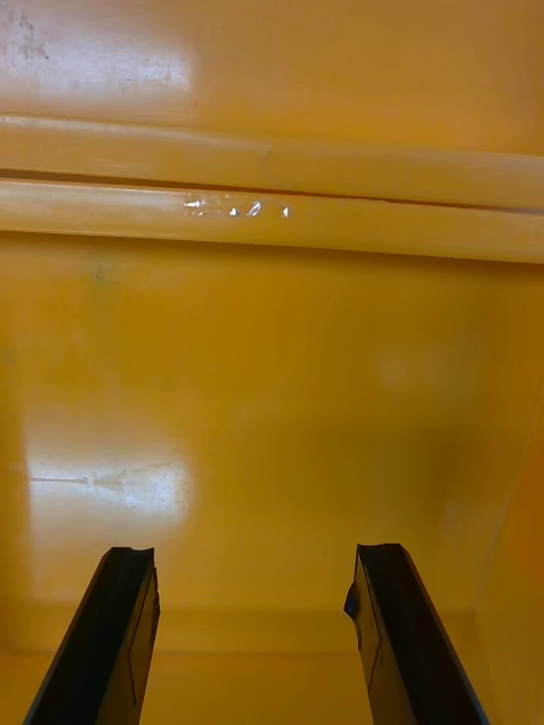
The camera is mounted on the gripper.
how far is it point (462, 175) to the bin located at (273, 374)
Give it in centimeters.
12.3 cm

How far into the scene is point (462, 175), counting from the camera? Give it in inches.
5.1 in

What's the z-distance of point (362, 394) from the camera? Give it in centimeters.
22.6 cm

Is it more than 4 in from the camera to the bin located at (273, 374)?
yes

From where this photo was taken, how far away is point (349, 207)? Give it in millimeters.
134 mm

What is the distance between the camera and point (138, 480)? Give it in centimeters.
24.2 cm

